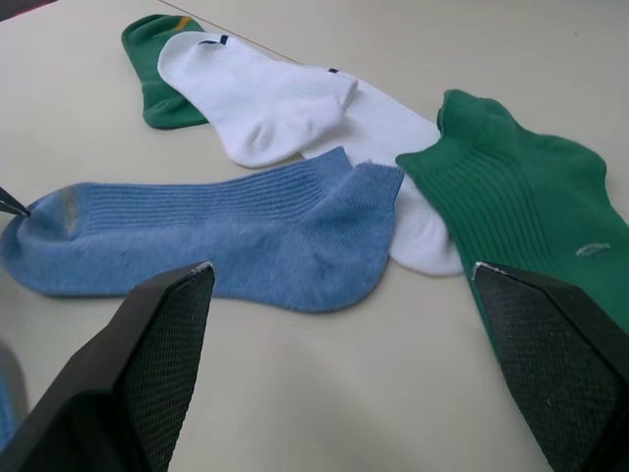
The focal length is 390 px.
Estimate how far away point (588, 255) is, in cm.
16.2
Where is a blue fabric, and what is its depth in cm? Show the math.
Position in the image: (293, 236)
Opposite edges: (10, 273), (393, 220)
Size in pixels = sqrt((393 - 10)**2 + (273 - 220)**2) = 387 px
True size ~ 20.3 cm
Distance from the camera = focal length * true size / size in pixels = 390 * 20.3 / 387 = 20.5 cm
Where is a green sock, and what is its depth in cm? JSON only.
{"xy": [169, 110], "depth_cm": 29.3}
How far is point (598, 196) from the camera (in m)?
0.18
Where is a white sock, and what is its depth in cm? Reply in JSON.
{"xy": [378, 130], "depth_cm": 24.4}
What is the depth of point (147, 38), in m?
0.39
